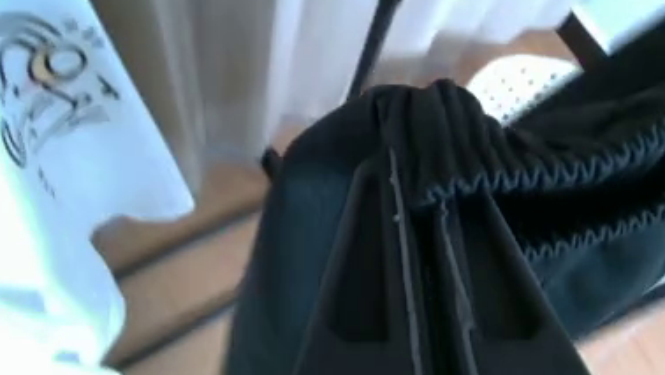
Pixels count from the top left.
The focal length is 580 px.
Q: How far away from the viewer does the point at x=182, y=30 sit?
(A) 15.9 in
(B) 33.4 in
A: B
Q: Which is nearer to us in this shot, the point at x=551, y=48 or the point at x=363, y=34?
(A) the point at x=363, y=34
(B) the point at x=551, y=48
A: A
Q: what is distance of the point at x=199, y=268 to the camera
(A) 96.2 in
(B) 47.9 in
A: B
